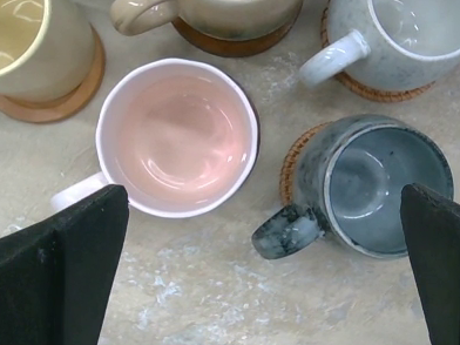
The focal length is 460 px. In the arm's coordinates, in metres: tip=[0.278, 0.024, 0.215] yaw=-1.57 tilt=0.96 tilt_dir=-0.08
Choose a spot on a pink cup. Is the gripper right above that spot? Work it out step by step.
Pink cup: pixel (177, 134)
Going straight down, the gripper lands at: (244, 183)
Error right in the picture ~ -0.044 m
Error up in the picture ~ 0.034 m
Picture right, in the arm's axes = (cos(yaw), sin(yaw)) = (cos(-1.57), sin(-1.57)) = (0.001, -1.000)
Picture up, in the arm's axes = (-sin(yaw), cos(yaw)) = (1.000, 0.001)
Move = error right * picture right + error up * picture up = -0.044 * (0.001, -1.000) + 0.034 * (1.000, 0.001) = (0.034, 0.044) m
New position = tip + move = (0.278, 0.024) + (0.034, 0.044) = (0.312, 0.068) m
Distance to move = sqrt(0.034**2 + 0.044**2) = 0.056 m
Lined up (within 0.02 m)? 0.056 >= 0.02, so no
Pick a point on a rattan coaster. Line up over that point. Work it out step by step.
Rattan coaster: pixel (36, 113)
Going straight down, the gripper lands at: (244, 183)
Error right in the picture ~ -0.145 m
Error up in the picture ~ 0.049 m
Picture right, in the arm's axes = (cos(yaw), sin(yaw)) = (cos(-1.57), sin(-1.57)) = (0.001, -1.000)
Picture up, in the arm's axes = (-sin(yaw), cos(yaw)) = (1.000, 0.001)
Move = error right * picture right + error up * picture up = -0.145 * (0.001, -1.000) + 0.049 * (1.000, 0.001) = (0.049, 0.145) m
New position = tip + move = (0.278, 0.024) + (0.049, 0.145) = (0.327, 0.169) m
Distance to move = sqrt(0.049**2 + 0.145**2) = 0.153 m
Lined up already (within 0.02 m)? 0.153 >= 0.02, so no
